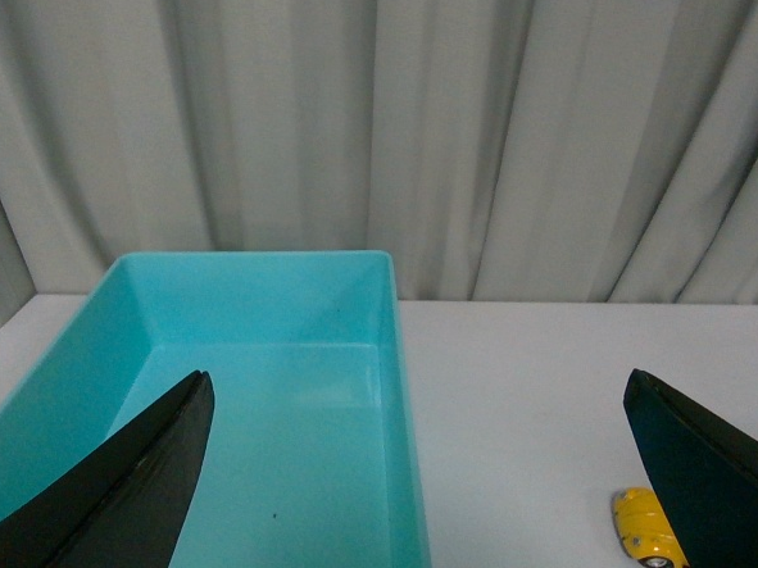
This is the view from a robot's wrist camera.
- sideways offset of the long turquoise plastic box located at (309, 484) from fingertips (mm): left: 48
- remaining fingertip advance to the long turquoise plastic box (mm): 163
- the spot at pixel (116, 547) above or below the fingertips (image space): below
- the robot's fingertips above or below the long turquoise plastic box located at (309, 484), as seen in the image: above
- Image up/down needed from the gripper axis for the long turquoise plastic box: down
